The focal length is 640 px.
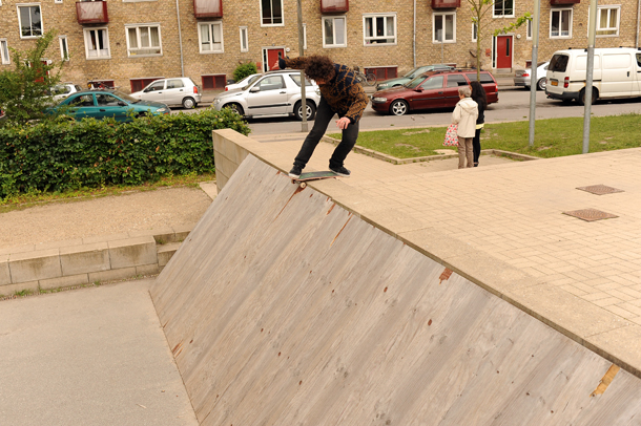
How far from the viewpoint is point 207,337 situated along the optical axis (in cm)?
584

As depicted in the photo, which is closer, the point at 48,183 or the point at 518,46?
the point at 48,183

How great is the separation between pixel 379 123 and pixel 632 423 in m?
16.9

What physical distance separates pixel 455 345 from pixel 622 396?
3.05ft

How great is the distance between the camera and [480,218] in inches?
228

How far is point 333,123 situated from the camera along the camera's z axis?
19625mm

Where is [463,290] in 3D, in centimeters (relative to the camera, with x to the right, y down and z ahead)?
(82, 44, 362)

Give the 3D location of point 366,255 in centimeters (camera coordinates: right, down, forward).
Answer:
(33, 30, 454)

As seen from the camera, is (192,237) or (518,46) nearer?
(192,237)

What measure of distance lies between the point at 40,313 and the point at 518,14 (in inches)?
1459

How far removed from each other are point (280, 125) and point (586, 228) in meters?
15.1

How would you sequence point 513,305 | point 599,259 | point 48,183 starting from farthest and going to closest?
1. point 48,183
2. point 599,259
3. point 513,305

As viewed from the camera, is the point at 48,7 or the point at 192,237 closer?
the point at 192,237

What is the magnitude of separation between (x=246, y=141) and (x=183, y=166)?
308 centimetres

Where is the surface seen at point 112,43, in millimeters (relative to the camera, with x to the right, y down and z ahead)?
(-11721, -9585, 35906)

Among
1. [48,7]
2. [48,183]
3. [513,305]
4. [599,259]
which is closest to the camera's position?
[513,305]

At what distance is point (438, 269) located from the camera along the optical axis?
3875 mm

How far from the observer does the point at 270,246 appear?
5.90 m

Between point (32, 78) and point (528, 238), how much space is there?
10.5 metres

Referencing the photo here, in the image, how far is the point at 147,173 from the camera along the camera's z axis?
11.8m

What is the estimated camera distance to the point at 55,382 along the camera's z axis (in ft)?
19.2

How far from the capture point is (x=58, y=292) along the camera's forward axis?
796 centimetres

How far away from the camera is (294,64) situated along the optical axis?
6.35 m
